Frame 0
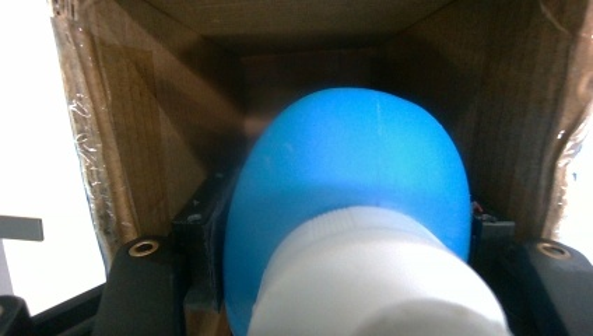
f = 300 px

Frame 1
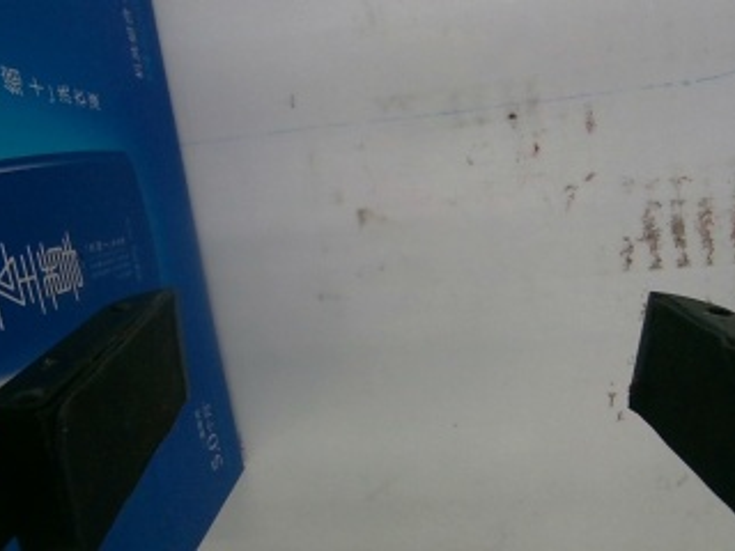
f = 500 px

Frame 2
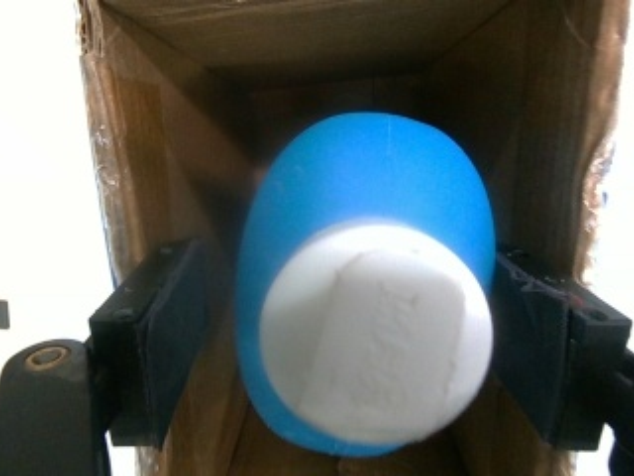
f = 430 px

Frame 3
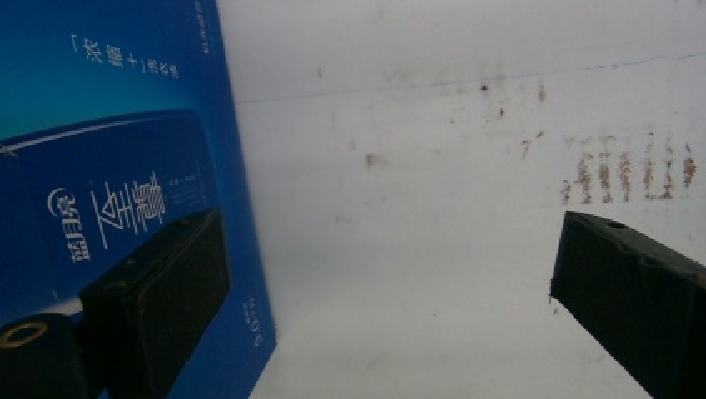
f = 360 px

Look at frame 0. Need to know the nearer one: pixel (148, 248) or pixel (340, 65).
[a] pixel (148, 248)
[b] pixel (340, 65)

[a]

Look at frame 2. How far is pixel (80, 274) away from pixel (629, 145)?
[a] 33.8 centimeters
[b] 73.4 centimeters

[a]

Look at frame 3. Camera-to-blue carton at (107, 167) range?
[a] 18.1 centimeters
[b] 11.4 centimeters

[b]

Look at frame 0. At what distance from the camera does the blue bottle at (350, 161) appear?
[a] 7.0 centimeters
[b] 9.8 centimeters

[a]

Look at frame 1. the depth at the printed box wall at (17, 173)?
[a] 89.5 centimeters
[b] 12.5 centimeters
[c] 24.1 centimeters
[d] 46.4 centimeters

[b]

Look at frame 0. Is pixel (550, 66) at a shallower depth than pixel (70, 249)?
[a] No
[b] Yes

[b]

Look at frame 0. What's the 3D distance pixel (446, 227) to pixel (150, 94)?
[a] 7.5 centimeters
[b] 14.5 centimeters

[a]

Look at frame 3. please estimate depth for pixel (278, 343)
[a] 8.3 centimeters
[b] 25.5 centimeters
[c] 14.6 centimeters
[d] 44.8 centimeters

[b]

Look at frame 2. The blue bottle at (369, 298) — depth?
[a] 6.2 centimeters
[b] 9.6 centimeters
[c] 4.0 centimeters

[a]

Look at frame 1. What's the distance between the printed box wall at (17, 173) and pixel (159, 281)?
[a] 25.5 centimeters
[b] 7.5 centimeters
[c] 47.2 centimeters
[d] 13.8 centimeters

[b]

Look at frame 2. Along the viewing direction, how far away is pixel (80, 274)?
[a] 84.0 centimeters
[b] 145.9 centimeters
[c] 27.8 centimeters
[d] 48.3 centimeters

[c]

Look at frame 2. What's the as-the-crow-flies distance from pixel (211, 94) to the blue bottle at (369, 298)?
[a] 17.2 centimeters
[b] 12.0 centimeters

[b]

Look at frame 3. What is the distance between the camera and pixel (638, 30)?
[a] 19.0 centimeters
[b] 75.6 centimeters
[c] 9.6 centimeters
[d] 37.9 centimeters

[a]

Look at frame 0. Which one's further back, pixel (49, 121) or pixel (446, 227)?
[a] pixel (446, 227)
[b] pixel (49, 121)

[b]

